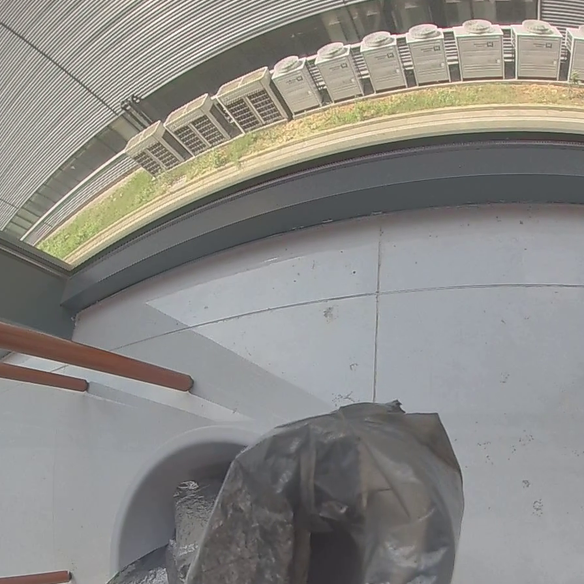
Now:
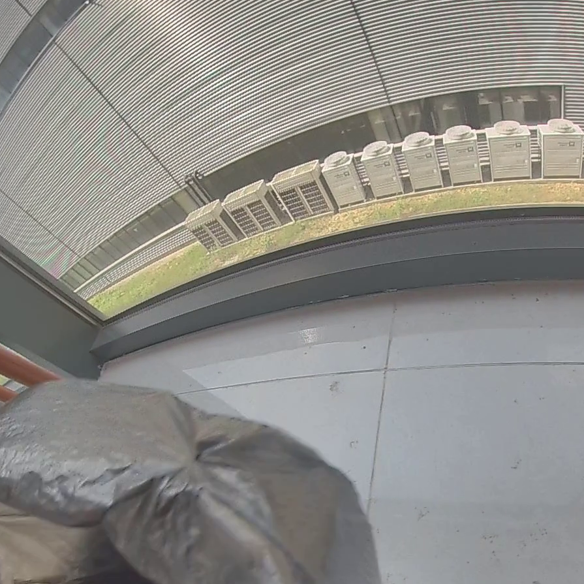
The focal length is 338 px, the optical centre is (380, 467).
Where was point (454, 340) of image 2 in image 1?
[441, 263]
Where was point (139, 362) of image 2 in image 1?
[114, 308]
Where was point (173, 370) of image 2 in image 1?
[153, 312]
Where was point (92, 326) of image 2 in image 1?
[59, 279]
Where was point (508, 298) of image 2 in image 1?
[492, 220]
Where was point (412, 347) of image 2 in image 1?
[401, 270]
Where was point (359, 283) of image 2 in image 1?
[342, 208]
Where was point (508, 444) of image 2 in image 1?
[496, 361]
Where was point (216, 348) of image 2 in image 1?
[197, 283]
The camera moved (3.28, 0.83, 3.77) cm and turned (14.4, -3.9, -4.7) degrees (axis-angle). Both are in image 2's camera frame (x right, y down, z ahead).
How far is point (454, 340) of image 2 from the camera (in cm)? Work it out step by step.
In image 1: (441, 263)
Lens distortion: too large to triangulate
Estimated depth: about 41.2 cm
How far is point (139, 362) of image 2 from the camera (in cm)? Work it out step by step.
In image 1: (114, 308)
Lens distortion: too large to triangulate
Estimated depth: about 64.2 cm
